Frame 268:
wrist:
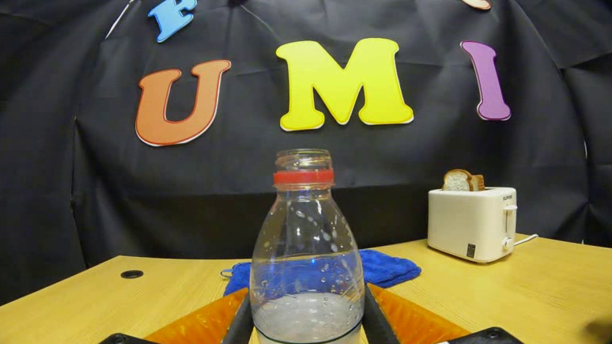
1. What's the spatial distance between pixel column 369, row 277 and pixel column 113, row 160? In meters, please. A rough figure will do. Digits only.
0.70
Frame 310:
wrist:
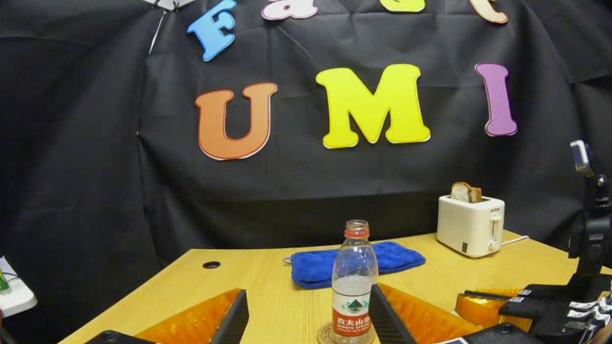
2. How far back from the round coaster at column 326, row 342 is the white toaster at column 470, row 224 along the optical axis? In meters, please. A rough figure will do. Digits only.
0.22
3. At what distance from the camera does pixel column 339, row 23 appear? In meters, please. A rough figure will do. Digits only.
0.74
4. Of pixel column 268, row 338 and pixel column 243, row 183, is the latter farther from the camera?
Yes
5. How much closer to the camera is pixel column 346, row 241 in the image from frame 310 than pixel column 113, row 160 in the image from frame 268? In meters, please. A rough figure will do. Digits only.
0.26
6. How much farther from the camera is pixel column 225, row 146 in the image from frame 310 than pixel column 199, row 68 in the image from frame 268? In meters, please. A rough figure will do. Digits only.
0.16
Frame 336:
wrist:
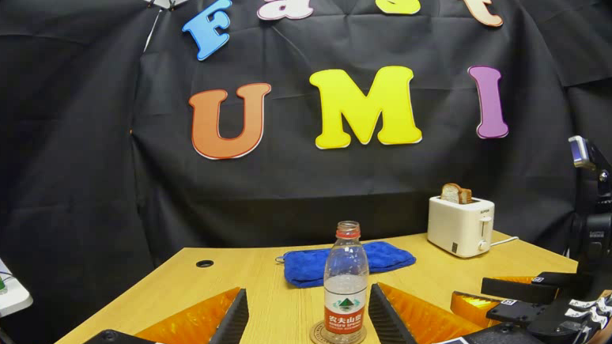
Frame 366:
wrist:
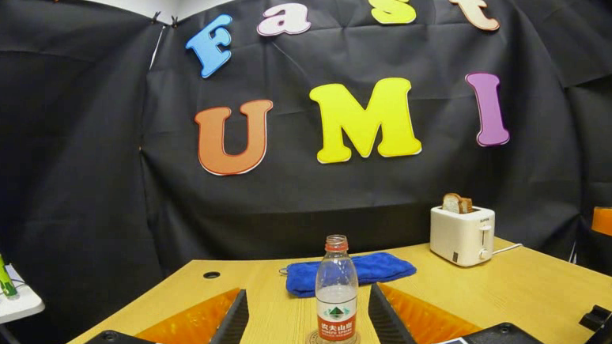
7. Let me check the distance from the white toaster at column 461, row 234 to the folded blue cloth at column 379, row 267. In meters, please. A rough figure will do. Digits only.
0.23
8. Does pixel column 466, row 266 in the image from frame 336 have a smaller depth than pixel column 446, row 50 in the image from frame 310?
Yes
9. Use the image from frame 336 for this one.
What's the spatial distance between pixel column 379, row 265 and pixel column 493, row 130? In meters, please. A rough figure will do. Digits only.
0.63
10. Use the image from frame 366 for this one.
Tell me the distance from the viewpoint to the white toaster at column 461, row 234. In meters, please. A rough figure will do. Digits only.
0.52
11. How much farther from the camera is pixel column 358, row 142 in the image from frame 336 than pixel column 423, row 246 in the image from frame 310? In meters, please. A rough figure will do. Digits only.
0.10
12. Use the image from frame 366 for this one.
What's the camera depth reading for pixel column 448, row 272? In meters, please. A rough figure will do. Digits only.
0.50
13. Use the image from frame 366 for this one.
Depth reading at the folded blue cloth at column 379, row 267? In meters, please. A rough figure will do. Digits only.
0.56
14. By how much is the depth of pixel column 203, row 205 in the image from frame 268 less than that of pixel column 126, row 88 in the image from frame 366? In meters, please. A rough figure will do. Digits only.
0.21
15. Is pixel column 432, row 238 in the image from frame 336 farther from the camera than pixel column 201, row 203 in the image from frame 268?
Yes
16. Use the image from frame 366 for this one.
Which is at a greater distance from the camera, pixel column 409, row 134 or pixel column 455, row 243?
pixel column 409, row 134
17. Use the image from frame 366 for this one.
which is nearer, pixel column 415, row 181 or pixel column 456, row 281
pixel column 456, row 281
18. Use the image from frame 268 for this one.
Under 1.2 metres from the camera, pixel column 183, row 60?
Yes
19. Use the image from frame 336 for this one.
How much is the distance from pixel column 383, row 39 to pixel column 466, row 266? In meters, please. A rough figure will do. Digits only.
0.83
